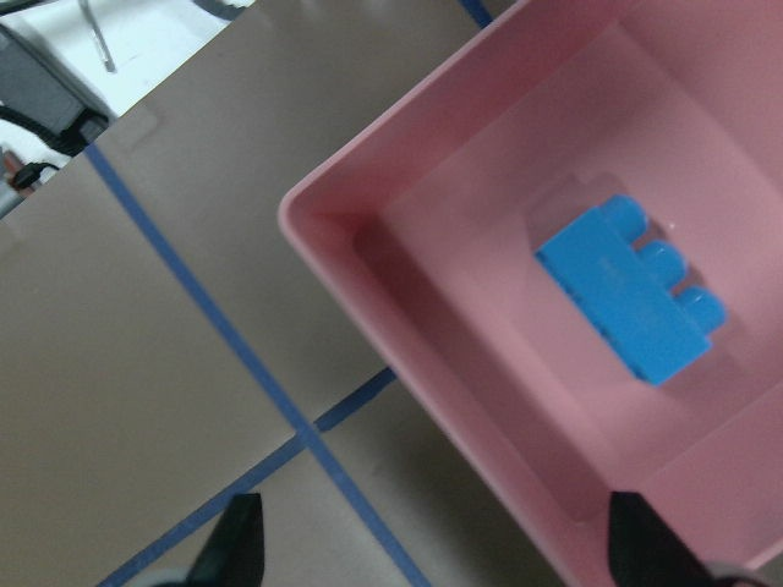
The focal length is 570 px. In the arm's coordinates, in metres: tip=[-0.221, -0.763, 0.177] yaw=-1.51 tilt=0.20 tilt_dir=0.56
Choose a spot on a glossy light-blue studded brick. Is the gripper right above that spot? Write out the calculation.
Glossy light-blue studded brick: at (618, 284)
Going straight down, the gripper lands at: (447, 409)
Gap right in the image ≈ 0.090 m
Gap up in the image ≈ 0.070 m
Image right, in the arm's axes = (cos(yaw), sin(yaw)) = (cos(-1.51), sin(-1.51)) = (0.061, -0.998)
Image up, in the arm's axes = (-sin(yaw), cos(yaw)) = (0.998, 0.061)
Move = gap right · image right + gap up · image up = 0.090 · (0.061, -0.998) + 0.070 · (0.998, 0.061) = (0.075, -0.086) m
Target = tip + move = (-0.221, -0.763) + (0.075, -0.086) = (-0.146, -0.849) m
Distance to move = √(0.075² + (-0.086)²) = 0.114 m
Lined up (within 0.02 m)? 0.114 ≥ 0.02, so no
